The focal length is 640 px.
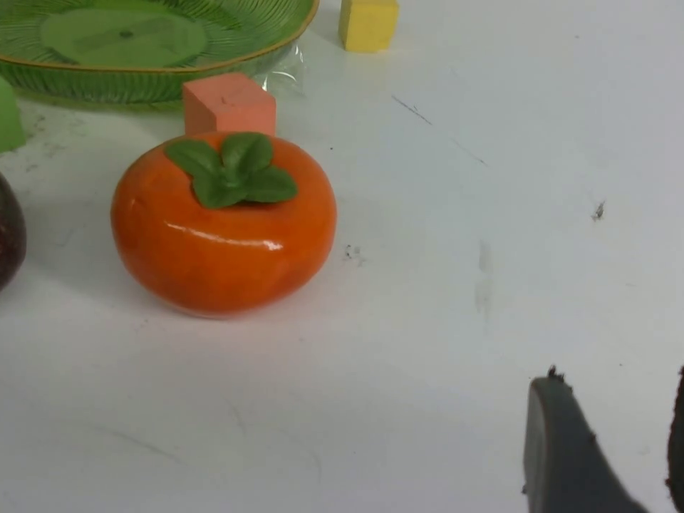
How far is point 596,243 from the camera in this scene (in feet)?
1.13

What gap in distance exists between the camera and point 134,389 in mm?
245

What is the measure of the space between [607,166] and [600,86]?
0.11 meters

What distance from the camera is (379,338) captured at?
10.93 inches

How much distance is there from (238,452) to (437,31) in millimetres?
397

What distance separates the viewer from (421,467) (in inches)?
9.22

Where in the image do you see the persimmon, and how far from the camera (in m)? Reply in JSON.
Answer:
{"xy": [222, 234], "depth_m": 0.237}

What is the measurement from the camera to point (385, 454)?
23.7cm

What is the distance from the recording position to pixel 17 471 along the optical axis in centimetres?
21.7

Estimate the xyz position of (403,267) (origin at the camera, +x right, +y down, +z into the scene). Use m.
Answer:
(0.030, 0.005, 0.312)

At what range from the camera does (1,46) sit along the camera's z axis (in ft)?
1.32

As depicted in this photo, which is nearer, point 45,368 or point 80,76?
point 45,368

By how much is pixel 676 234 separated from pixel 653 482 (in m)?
0.17

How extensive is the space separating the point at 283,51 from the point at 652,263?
0.791 feet

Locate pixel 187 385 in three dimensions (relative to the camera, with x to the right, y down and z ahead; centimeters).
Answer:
(-5.9, 4.9, 24.9)

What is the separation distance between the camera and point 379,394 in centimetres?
25.6

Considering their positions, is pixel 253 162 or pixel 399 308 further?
pixel 399 308
